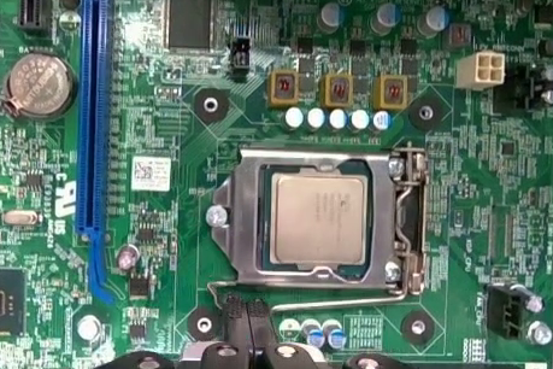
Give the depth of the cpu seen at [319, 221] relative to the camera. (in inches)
approximately 6.3 inches
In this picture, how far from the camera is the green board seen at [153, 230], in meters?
approximately 0.163 meters
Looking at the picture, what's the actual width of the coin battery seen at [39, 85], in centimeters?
approximately 2.2 centimeters
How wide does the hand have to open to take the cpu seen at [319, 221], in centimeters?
approximately 3.2 centimeters
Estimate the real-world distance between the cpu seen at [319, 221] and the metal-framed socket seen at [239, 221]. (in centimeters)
approximately 2.7 centimeters
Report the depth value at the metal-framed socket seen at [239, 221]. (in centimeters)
approximately 16.1 centimeters
